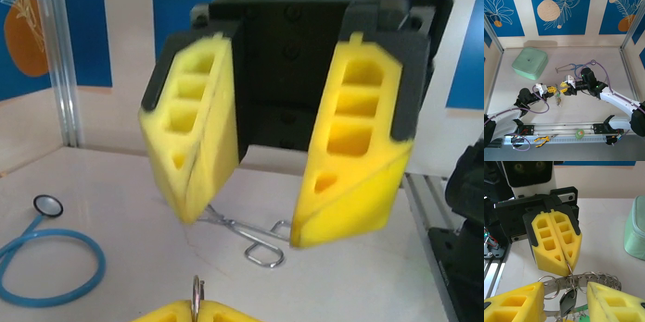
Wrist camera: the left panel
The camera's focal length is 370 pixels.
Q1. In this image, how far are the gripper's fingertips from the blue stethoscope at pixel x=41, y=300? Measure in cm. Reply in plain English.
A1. The blue stethoscope at pixel x=41, y=300 lies roughly 33.7 centimeters from the fingertips.

